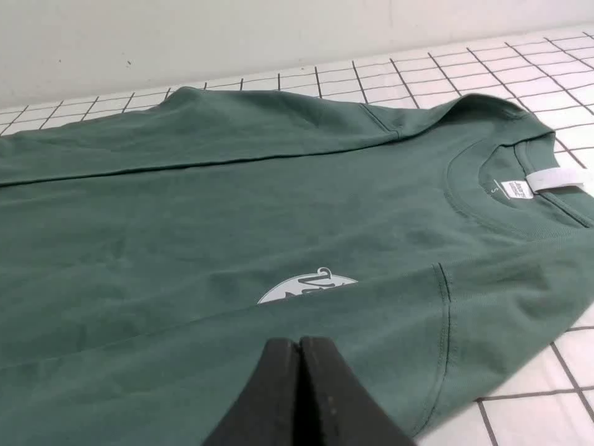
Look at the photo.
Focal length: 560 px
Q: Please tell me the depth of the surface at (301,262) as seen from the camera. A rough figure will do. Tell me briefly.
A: About 367 millimeters from the camera.
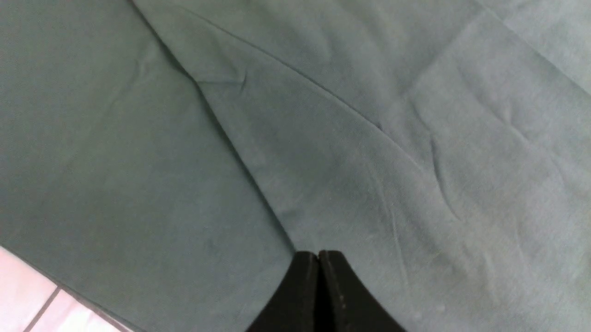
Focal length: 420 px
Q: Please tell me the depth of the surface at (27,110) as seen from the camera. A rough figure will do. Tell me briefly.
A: About 234 millimeters from the camera.
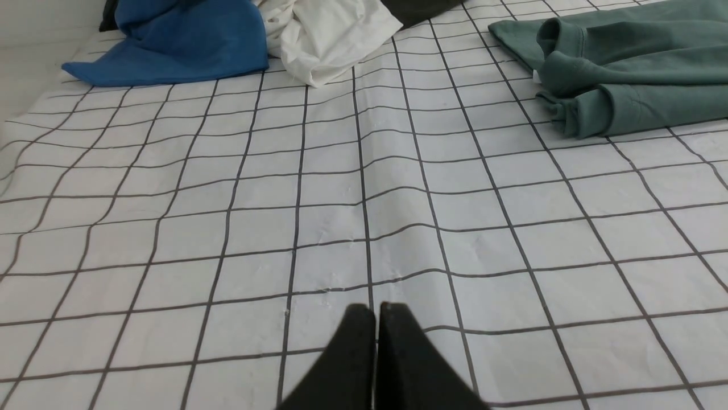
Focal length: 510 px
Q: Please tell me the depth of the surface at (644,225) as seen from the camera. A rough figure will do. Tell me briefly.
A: About 312 millimeters from the camera.
